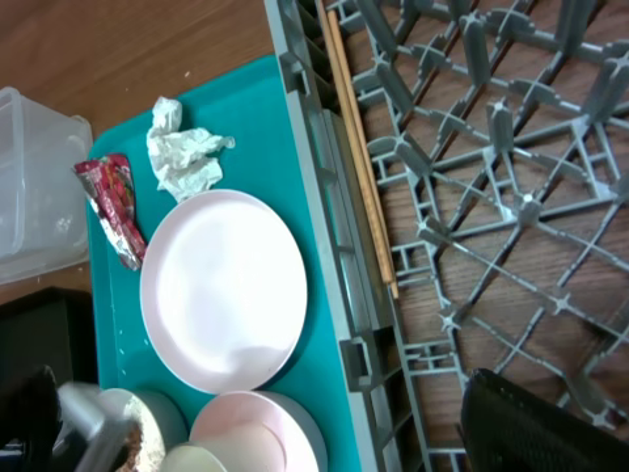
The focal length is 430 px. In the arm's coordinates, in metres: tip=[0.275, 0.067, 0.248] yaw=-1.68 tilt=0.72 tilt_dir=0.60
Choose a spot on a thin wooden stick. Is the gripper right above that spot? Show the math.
Thin wooden stick: at (350, 116)
Where the gripper would land: (428, 312)
Offset right in the image ≈ -0.047 m
Offset up in the image ≈ 0.147 m
Image right, in the arm's axes = (cos(yaw), sin(yaw)) = (cos(-1.68), sin(-1.68)) = (-0.109, -0.994)
Image up, in the arm's axes = (-sin(yaw), cos(yaw)) = (0.994, -0.109)
Move = offset right × image right + offset up × image up = -0.047 × (-0.109, -0.994) + 0.147 × (0.994, -0.109) = (0.151, 0.031) m
Target = tip + move = (0.275, 0.067) + (0.151, 0.031) = (0.426, 0.098) m
Distance to move = √(0.151² + 0.031²) = 0.154 m
Lined up (within 0.02 m)? 0.154 ≥ 0.02, so no
